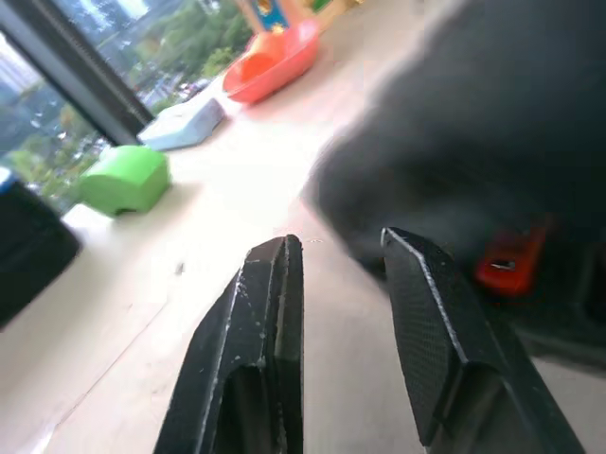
Which is the more distant of the spot at pixel x=101, y=394 and the spot at pixel x=60, y=281? Return JSON.
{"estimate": "spot at pixel x=60, y=281"}
Which would the camera see as farther away: the spot at pixel x=441, y=275 or the spot at pixel x=111, y=90? Return JSON.
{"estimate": "spot at pixel x=111, y=90"}
From this vantage point, how far off is the spot at pixel x=101, y=179? I need it in cm. Return JSON.
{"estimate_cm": 36.3}
